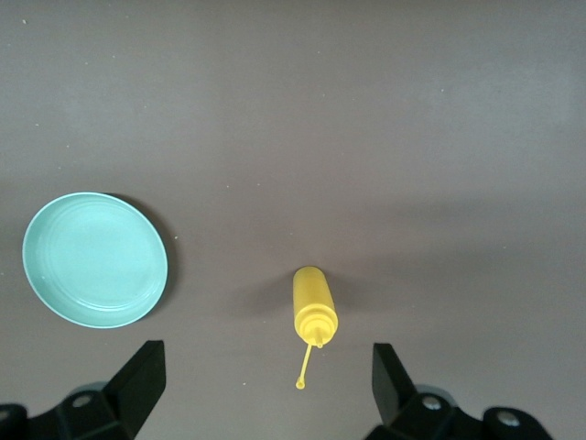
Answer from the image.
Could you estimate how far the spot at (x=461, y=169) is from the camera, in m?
About 0.492 m.
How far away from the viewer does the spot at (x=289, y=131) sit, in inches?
Close to 18.8 in.
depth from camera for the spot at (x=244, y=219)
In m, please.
Estimated at 0.503 m.
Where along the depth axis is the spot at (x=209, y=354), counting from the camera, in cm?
Approximately 54.8 cm.
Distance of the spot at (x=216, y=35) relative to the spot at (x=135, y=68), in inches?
Roughly 4.5 in.
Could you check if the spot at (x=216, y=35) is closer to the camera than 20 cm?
no
